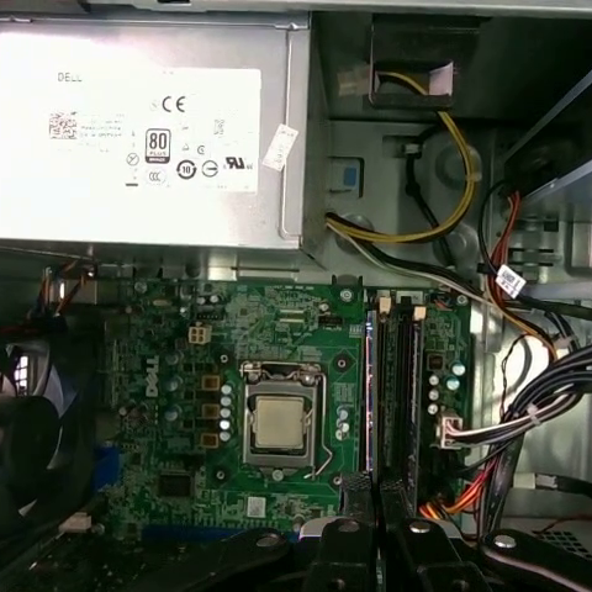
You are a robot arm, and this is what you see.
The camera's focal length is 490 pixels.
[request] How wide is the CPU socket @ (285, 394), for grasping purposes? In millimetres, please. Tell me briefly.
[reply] About 45 mm across.
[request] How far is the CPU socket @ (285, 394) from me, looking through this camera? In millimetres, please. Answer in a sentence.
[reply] The CPU socket @ (285, 394) sits about 306 mm away.
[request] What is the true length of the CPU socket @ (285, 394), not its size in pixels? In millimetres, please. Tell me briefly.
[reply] 65 mm end to end.
